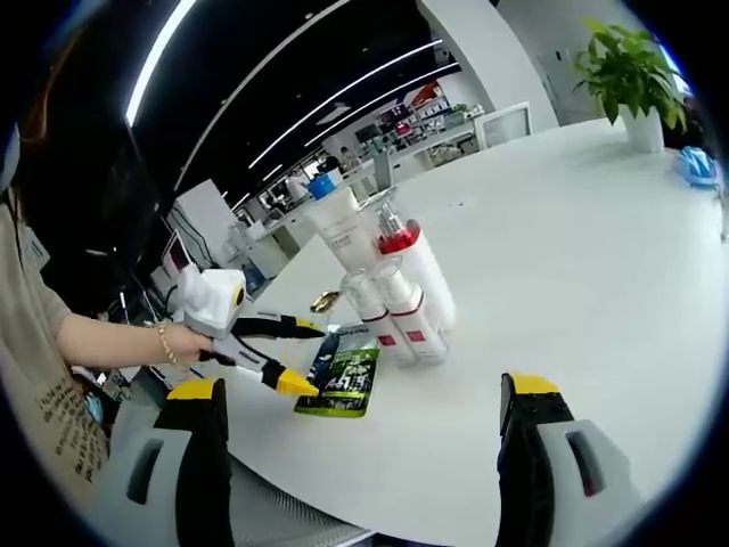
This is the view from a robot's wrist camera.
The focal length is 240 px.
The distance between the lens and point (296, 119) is 4.11 metres.
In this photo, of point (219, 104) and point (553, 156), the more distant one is point (219, 104).
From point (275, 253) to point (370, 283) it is 3.87 metres.
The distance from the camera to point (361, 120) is 4.73 metres.
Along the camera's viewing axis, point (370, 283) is 0.20 metres out.
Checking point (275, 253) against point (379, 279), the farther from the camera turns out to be point (275, 253).
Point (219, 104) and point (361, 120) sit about 3.43 metres from each other.
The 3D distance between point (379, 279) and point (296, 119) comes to 5.25 metres.
